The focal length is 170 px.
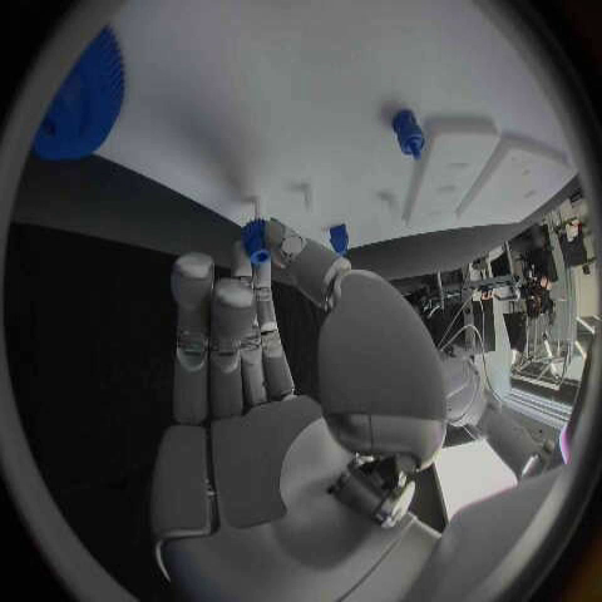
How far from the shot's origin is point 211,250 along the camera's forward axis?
21.1 centimetres

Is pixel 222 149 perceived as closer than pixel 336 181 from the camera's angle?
Yes

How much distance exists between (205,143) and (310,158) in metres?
0.06

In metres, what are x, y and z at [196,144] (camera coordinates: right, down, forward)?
(-0.055, -0.068, 0.068)

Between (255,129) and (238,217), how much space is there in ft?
0.27

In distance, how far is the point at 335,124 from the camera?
0.07 m

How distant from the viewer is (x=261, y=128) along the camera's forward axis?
69 millimetres

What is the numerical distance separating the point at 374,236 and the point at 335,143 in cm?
15.2

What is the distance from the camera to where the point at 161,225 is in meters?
0.14

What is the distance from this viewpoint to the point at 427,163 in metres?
0.08

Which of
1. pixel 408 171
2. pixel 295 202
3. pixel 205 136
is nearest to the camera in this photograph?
pixel 205 136

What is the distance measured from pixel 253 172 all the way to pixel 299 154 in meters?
0.03

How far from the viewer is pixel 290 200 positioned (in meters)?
0.13

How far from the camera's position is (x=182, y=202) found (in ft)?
0.38

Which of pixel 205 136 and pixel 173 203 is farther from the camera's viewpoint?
pixel 173 203

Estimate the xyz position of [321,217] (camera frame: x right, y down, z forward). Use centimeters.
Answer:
(2.5, -6.6, 16.0)

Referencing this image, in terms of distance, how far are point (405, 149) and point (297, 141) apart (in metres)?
0.06

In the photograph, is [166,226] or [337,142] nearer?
[337,142]

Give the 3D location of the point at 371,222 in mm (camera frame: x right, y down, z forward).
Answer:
(84, -70, 172)

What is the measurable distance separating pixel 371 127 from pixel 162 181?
0.13 metres

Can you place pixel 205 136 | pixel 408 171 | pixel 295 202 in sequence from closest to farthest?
pixel 205 136 → pixel 408 171 → pixel 295 202

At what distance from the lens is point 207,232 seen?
0.17m

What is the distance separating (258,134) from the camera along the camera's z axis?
72 mm
